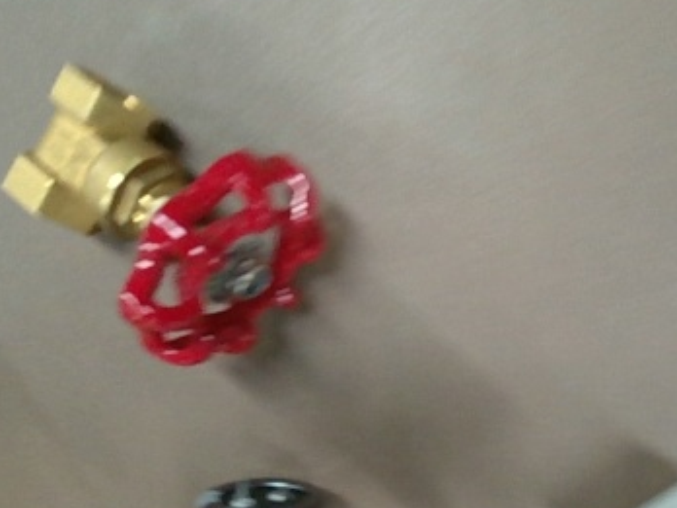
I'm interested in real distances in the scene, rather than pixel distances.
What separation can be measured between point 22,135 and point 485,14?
124mm

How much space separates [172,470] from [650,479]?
122 millimetres

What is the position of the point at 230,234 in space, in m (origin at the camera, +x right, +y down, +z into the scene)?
(-0.021, -0.004, 0.151)

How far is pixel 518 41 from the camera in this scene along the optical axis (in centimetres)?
17.8

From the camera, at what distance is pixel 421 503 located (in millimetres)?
184

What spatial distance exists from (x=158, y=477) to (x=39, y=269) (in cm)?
6.5

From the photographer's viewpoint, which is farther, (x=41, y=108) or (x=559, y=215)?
(x=41, y=108)

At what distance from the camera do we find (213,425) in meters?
0.196

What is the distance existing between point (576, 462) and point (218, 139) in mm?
119

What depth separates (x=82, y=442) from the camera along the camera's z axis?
8.07 inches

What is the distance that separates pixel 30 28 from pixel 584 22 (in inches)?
5.52

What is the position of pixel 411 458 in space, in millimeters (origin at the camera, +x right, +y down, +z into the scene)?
(18, 51, 185)

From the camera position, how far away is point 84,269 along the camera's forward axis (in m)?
0.204

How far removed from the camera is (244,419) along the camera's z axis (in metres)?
0.194

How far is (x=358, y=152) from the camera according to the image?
0.186 m

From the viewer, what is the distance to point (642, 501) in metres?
0.172

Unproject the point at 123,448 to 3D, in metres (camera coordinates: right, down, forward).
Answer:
(-0.058, 0.053, 0.202)

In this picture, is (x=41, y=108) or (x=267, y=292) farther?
(x=41, y=108)

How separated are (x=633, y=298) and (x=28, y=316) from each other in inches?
6.19

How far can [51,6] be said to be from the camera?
0.204 meters
